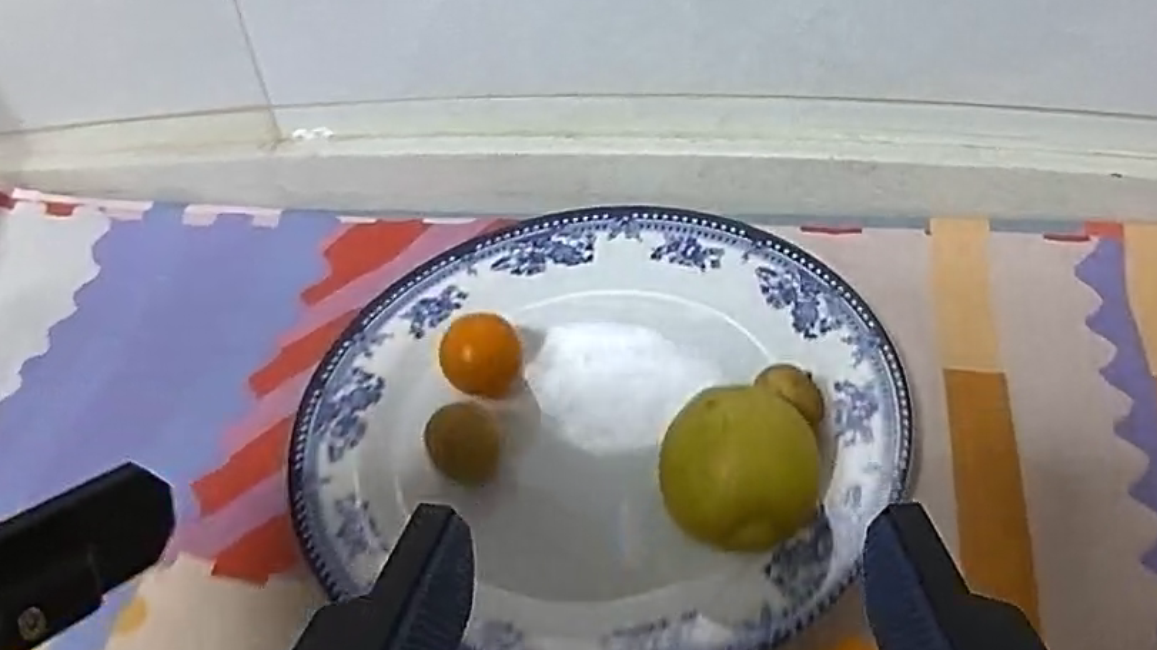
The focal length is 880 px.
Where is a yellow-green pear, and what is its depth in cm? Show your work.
Position in the image: (741, 462)
Opposite edges: (738, 385), (738, 553)
Apparent size = 553 − 385 = 168 px
Physical size ≈ 5.0 cm
Depth = focal length × physical size / apparent size = 880 × 5.0 / 168 = 26.2 cm
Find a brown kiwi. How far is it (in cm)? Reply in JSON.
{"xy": [462, 442], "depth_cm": 28.5}
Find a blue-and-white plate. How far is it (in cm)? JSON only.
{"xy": [358, 419], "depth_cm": 31.0}
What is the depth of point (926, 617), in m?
0.091
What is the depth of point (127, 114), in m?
0.413
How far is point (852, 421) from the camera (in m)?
0.292
